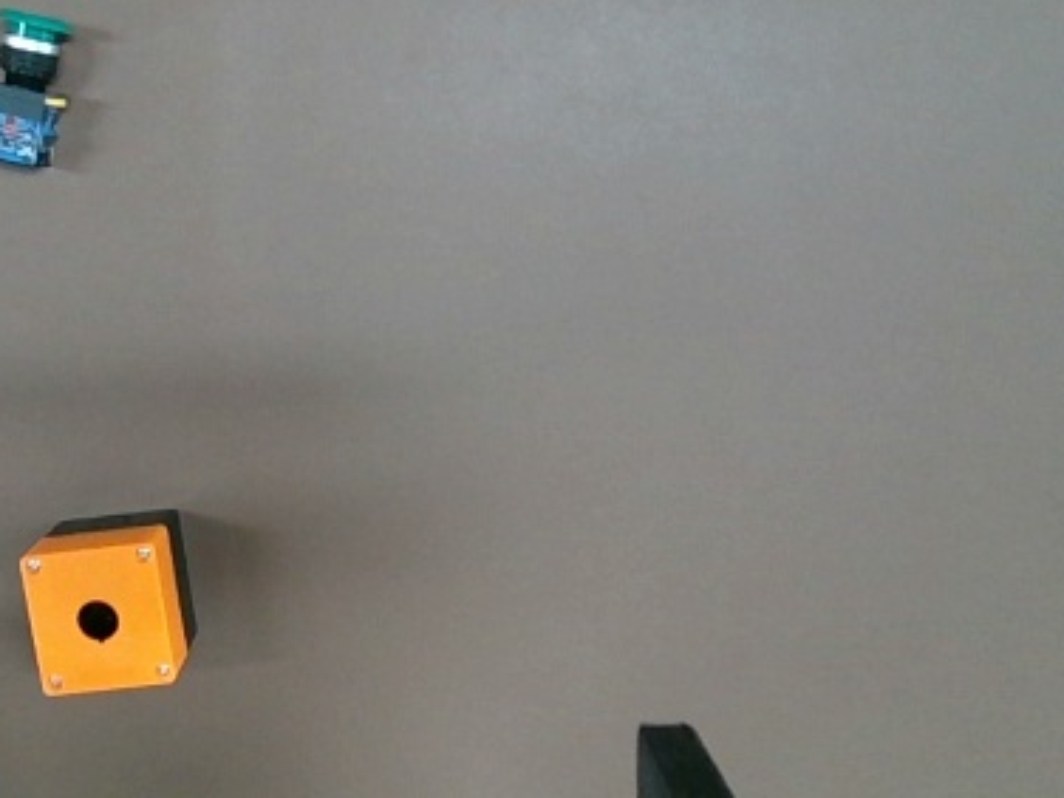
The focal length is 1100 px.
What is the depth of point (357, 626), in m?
0.635
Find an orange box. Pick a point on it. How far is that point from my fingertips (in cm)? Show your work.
Where the fingertips would meet: pixel (316, 748), depth ≈ 16.4 cm
Orange box: pixel (108, 598), depth ≈ 56.8 cm
Forward = object depth − fingertip depth = 56.8 − 16.4 = 40.4 cm
Right of the fingertips ≈ -13.4 cm
Down from the fingertips ≈ 6.9 cm
Straight-line distance = √(forward² + right² + down²) = √(40.4² + (-13.4)² + 6.9²) = 43.1 cm
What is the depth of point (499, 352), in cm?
61.0
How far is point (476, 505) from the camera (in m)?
0.623
